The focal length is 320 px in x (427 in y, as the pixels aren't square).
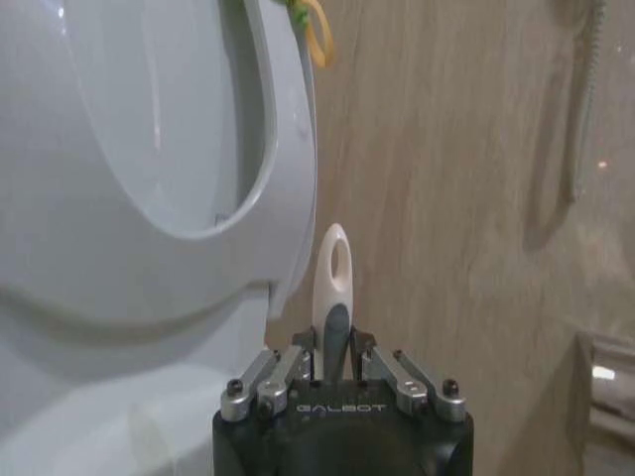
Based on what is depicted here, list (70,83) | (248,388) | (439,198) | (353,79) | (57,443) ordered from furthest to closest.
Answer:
(353,79) > (439,198) > (57,443) > (70,83) > (248,388)

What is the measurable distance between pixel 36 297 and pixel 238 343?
20.0 cm

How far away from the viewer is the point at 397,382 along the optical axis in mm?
136

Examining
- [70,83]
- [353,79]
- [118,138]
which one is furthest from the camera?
[353,79]

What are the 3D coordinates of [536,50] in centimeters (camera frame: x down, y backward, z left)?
(-25.7, -56.7, -39.0)

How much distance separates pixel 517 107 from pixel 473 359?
1.153ft

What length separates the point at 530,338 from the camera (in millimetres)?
542

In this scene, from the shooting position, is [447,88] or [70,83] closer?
[70,83]

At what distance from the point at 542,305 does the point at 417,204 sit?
25.2cm

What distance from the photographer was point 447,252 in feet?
2.018

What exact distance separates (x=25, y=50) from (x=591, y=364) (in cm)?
68.4

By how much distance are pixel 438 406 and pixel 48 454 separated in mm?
245

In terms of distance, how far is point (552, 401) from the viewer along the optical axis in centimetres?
52.3

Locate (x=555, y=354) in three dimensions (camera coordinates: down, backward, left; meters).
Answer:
(0.139, -0.524, -0.392)

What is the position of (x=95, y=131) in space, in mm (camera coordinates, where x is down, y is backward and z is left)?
(-51, -196, 136)

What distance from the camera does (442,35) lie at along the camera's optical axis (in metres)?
0.647

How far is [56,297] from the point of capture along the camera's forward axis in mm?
200

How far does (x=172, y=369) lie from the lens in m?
0.308

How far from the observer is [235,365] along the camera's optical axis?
1.191ft

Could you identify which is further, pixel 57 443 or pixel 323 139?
pixel 323 139

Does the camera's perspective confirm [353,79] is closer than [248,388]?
No

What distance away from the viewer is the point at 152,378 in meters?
0.289

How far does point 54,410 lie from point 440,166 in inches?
24.49
